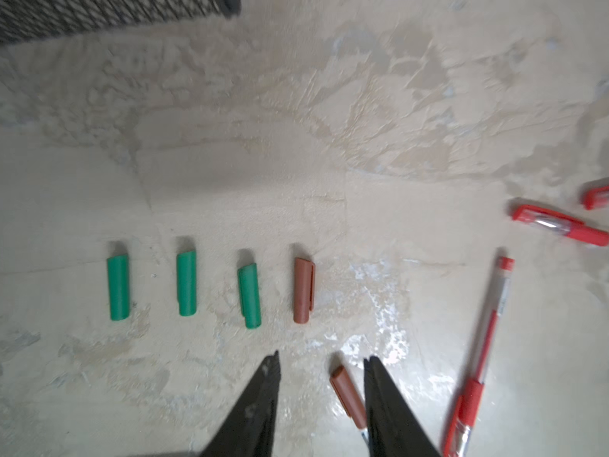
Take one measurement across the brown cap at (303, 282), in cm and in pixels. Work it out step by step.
Actual size ≈ 4.1 cm
Edge pixels: (303, 323), (304, 259)
Apparent size = √((304 - 303)² + (323 - 259)²) = 64 px
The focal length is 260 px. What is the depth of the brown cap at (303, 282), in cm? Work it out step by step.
Distance from the camera = focal length × actual size / apparent size = 260 × 4.1 / 64 = 16.7 cm
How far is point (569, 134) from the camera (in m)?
0.18
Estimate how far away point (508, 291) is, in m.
0.18
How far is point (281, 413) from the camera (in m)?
0.19
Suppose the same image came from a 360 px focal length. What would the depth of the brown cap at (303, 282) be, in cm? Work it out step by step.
Distance from the camera = focal length × actual size / apparent size = 360 × 4.1 / 64 = 23.1 cm
